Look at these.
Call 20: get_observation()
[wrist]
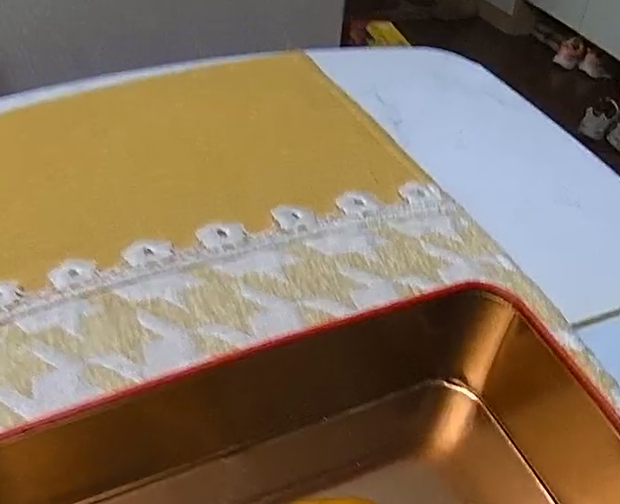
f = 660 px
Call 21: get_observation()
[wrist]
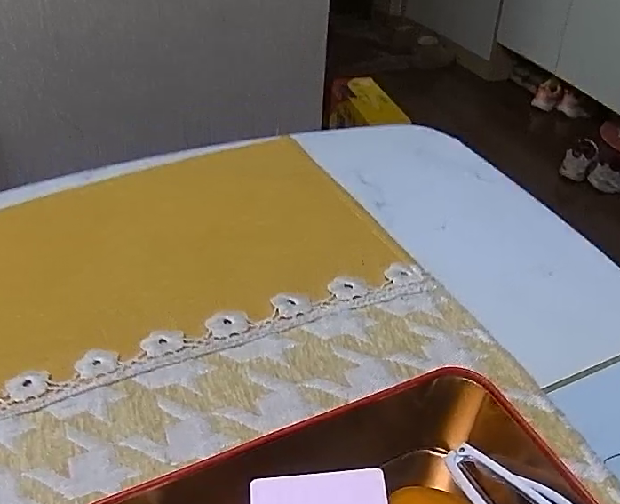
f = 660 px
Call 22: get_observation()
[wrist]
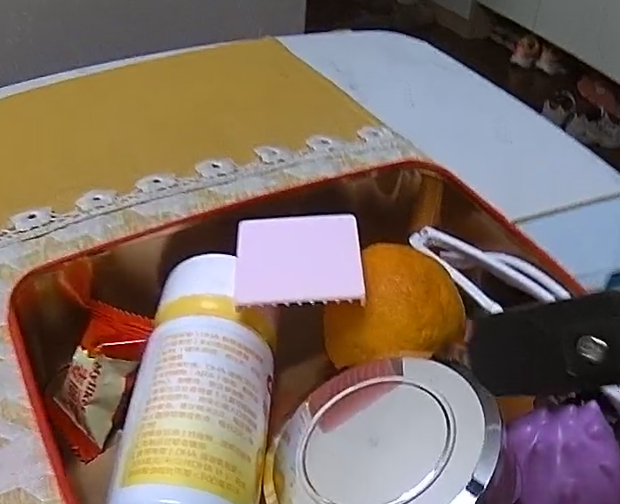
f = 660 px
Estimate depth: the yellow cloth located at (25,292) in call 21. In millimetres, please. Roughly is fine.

354 millimetres

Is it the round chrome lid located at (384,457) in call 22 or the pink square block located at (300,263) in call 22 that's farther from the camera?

the pink square block

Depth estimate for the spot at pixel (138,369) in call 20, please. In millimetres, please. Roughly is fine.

248 millimetres

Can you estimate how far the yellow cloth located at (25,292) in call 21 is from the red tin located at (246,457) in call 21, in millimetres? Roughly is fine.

207 millimetres

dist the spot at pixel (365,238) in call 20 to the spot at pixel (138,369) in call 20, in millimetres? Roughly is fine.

124 millimetres

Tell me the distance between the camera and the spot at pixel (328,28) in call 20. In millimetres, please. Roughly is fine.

1262 millimetres

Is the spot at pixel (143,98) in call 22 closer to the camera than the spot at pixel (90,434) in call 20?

nope

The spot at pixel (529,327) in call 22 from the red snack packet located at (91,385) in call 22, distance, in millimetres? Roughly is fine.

153 millimetres

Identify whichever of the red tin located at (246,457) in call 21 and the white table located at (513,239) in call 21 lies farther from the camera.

the white table

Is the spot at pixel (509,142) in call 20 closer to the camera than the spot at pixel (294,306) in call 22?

nope

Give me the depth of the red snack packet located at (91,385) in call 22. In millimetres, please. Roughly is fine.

221 millimetres

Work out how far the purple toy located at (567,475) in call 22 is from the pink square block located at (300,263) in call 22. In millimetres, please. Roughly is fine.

109 millimetres

